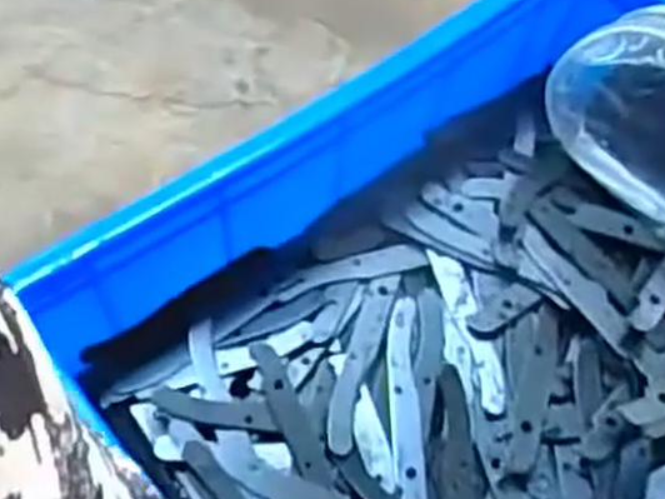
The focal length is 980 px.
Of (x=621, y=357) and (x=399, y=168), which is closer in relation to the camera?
(x=621, y=357)

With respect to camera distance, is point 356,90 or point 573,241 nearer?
point 356,90

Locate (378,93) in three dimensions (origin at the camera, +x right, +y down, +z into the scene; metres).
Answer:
(0.025, -0.086, 0.530)

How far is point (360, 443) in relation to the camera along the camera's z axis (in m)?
0.55

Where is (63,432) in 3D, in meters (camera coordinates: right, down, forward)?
(-0.043, 0.029, 0.157)

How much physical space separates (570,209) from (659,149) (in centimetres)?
6.2

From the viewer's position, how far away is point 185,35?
1.57 m

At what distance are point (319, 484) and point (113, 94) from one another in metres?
1.15

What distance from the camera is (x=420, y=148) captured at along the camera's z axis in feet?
2.03

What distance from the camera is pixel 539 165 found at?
60.8 centimetres

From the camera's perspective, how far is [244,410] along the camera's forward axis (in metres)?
0.55

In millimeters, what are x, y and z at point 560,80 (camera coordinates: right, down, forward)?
(134, -100, 579)

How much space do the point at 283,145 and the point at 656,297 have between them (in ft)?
0.74

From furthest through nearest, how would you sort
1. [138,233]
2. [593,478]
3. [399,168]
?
[399,168] → [593,478] → [138,233]

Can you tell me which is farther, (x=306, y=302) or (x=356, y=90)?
(x=306, y=302)

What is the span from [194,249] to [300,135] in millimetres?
85

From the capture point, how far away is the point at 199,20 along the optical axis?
5.178 ft

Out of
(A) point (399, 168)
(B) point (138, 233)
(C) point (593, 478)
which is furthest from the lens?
(A) point (399, 168)

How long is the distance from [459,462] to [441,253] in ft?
0.41

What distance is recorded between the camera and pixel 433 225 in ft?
1.98

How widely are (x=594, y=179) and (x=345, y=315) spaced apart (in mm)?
173

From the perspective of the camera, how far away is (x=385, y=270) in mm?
594

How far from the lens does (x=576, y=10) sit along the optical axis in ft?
1.99
